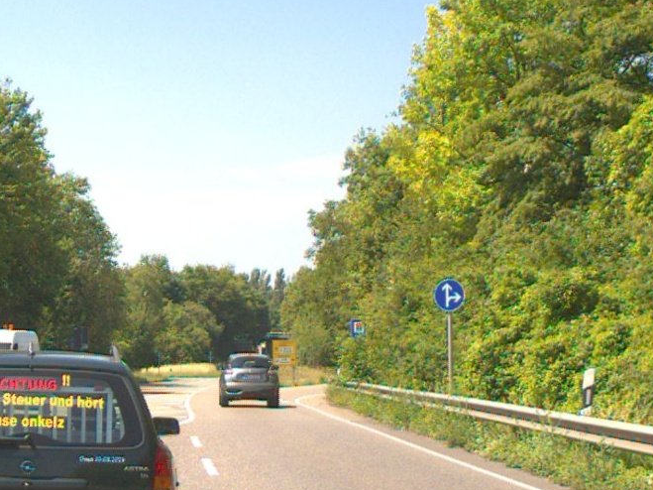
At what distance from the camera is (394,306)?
4848 cm

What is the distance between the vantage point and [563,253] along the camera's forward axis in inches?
1343

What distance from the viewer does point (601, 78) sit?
136 ft

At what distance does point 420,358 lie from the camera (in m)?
41.6

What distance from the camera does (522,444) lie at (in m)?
22.6

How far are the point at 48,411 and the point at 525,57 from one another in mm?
37204

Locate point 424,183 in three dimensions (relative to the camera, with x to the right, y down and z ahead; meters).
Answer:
(3.04, -1.80, 51.71)

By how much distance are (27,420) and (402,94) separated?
44.6 metres

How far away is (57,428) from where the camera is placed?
8.16 metres

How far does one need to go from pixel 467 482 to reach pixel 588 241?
16.3m

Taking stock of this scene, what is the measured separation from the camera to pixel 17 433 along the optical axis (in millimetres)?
8474

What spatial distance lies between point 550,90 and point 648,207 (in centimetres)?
1319

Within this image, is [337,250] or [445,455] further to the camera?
[337,250]

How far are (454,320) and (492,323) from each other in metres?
6.01

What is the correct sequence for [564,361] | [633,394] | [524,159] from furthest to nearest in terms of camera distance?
[524,159], [564,361], [633,394]

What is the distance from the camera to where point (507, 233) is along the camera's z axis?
1498 inches

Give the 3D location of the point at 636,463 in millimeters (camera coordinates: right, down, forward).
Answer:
(3445, 2346, 18518)

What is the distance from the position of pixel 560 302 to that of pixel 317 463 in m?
10.6

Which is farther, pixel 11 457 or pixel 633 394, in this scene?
pixel 633 394

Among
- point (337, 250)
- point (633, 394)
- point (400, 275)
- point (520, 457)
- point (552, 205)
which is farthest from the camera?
point (337, 250)

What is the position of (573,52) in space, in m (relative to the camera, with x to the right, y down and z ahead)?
(5.63, -4.23, 38.68)

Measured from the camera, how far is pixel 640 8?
37417 millimetres

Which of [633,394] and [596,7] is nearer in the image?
[633,394]
